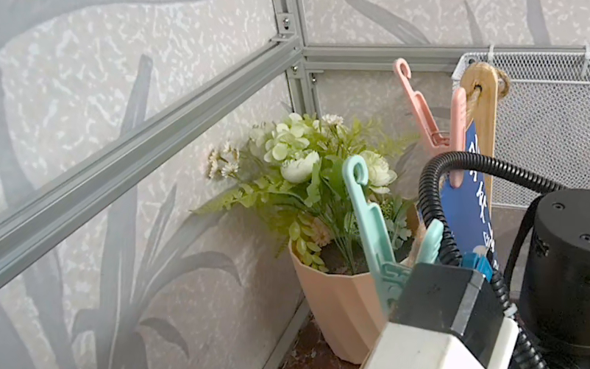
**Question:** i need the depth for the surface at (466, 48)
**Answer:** 27 inches

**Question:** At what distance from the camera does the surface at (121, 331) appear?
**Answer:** 22 inches

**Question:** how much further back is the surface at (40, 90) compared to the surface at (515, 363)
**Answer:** 12 inches

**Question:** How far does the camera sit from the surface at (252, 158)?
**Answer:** 27 inches

